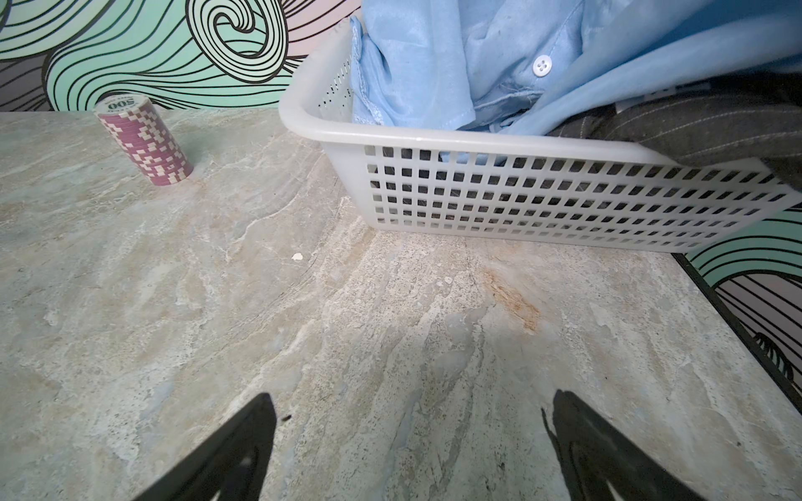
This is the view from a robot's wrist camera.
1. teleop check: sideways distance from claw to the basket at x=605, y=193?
12.1 centimeters right
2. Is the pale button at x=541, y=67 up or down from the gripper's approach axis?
up
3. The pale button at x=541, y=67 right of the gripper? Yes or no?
yes
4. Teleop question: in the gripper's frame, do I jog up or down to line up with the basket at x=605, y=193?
up
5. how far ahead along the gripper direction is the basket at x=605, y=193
10.5 centimeters
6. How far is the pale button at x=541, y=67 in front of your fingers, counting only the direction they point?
14.8 centimeters
